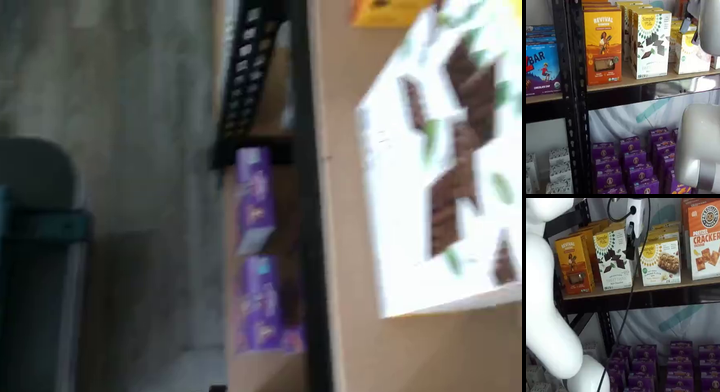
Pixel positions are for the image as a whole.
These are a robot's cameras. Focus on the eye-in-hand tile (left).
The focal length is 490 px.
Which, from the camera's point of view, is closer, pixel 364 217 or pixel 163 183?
pixel 364 217

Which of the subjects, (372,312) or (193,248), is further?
(193,248)

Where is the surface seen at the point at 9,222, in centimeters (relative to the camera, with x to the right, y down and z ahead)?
(-32.2, 2.2, 61.9)

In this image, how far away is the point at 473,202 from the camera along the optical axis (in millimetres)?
206

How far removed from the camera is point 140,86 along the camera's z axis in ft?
3.711

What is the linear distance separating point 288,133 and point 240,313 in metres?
0.401

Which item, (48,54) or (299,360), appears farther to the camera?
(48,54)

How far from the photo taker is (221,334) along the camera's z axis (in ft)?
3.243

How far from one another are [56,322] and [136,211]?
42.2 centimetres

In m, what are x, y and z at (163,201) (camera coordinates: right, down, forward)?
(-0.222, -0.008, 1.054)

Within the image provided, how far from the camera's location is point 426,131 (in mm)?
243

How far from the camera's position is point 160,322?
3.196ft

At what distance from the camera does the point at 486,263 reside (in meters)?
0.199

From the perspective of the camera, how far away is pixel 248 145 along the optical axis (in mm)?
972

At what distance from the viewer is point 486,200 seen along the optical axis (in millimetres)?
198

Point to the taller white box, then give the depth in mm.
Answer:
(448, 164), 224 mm

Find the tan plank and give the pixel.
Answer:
(351, 286)

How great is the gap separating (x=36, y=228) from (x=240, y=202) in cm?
32.1

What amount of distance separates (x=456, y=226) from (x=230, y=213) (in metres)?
0.791
